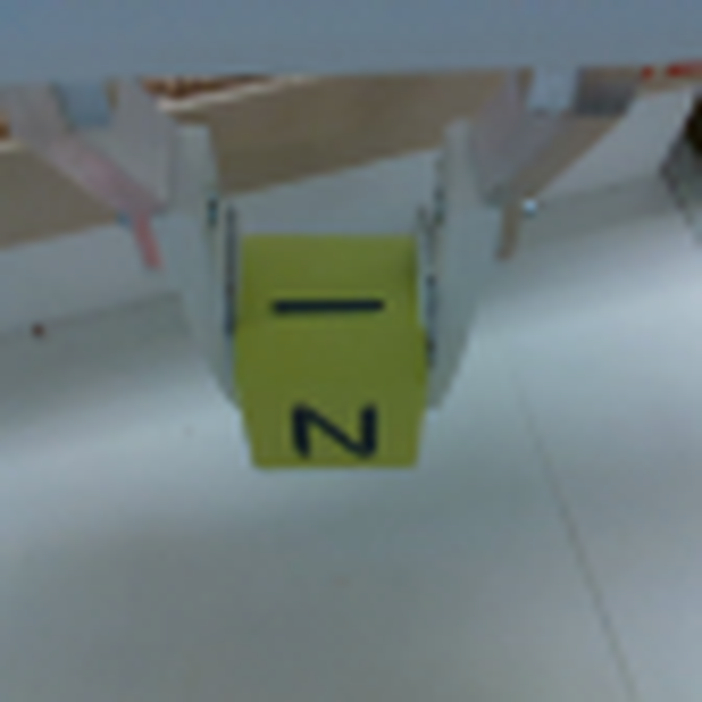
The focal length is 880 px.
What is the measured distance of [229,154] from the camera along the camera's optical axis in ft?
0.68

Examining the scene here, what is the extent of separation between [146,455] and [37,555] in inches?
1.57

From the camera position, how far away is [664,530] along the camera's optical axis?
9.71 inches

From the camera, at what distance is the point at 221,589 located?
0.24 metres

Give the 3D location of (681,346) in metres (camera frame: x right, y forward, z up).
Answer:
(0.099, 0.271, 0.002)

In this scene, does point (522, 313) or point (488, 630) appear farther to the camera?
point (522, 313)

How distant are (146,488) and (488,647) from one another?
106mm

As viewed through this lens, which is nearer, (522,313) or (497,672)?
(497,672)

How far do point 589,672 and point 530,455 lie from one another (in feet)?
0.20

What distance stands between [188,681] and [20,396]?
10.0cm

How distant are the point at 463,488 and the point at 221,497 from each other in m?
0.07

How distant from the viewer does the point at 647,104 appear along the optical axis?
0.26 metres

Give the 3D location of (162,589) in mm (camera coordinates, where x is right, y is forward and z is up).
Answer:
(-54, 243, -65)

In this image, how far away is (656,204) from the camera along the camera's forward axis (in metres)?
0.29

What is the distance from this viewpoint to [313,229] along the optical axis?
0.28 meters

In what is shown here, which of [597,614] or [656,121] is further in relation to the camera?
[656,121]

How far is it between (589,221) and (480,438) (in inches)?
3.37

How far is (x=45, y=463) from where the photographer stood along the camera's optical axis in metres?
0.26

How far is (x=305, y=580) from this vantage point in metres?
0.24

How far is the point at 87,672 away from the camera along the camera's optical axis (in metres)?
0.23

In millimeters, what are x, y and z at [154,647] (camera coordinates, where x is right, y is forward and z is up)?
(-55, 237, -79)
